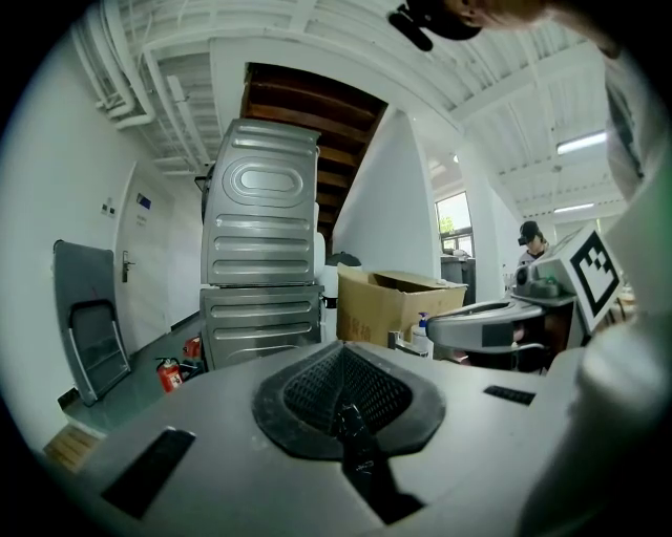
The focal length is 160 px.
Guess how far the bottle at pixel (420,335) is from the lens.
51.2 centimeters
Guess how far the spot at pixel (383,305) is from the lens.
60.7 centimeters
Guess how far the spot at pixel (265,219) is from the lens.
60.3 centimeters
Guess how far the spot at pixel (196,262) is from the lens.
265.3 centimeters
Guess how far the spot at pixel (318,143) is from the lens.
135.6 centimeters
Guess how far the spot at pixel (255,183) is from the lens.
58.3 centimeters
